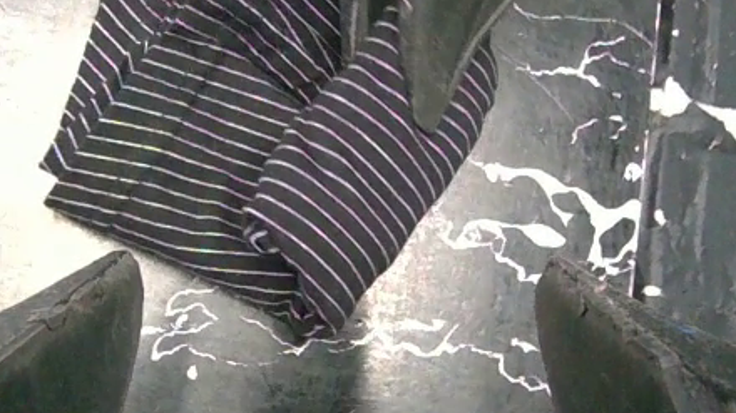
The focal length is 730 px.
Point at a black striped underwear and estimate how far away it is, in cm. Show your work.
Location: (245, 159)
Opposite edges: (96, 17), (432, 204)
Size in the image = √((432 - 96)² + (204 - 17)²) = 385 px
Real size ≈ 11.3 cm
Depth = focal length · real size / size in the image = 730 · 11.3 / 385 = 21.4 cm
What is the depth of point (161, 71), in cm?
20.7
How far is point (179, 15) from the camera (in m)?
0.20
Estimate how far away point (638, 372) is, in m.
0.10
